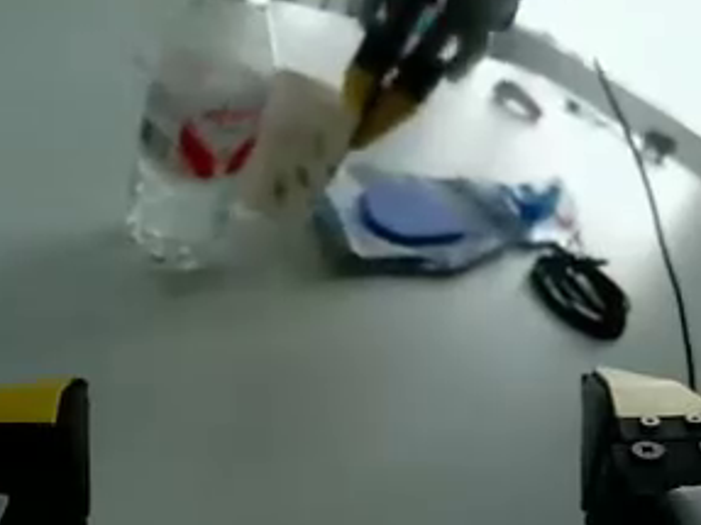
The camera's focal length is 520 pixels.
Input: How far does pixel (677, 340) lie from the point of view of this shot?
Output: 452 mm
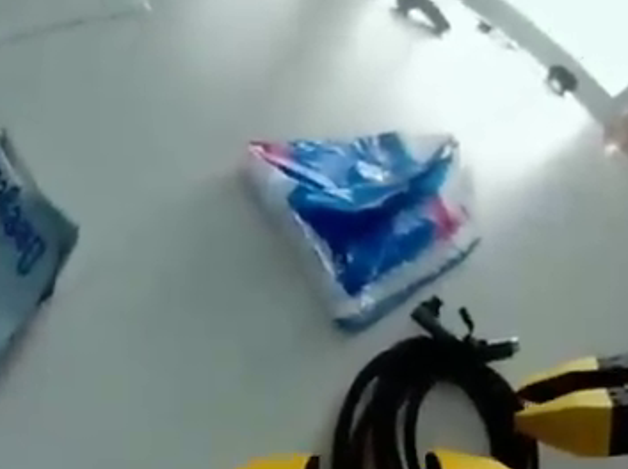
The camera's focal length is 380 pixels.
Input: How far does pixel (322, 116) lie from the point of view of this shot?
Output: 271 mm
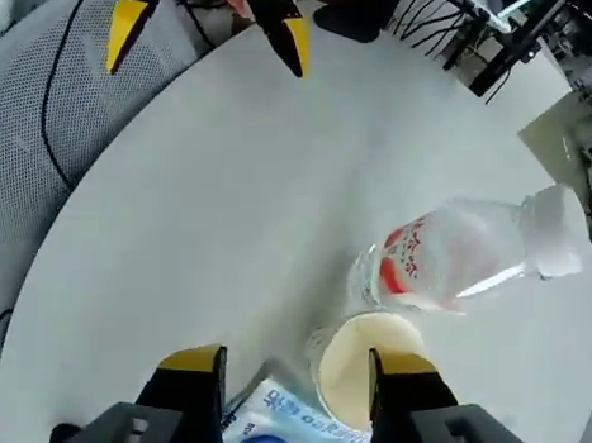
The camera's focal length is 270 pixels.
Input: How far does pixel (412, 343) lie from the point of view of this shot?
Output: 129 mm
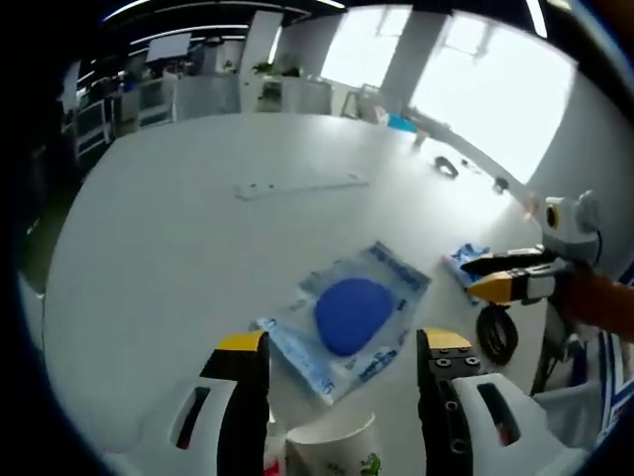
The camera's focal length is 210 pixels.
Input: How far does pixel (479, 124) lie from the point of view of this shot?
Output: 1642 mm
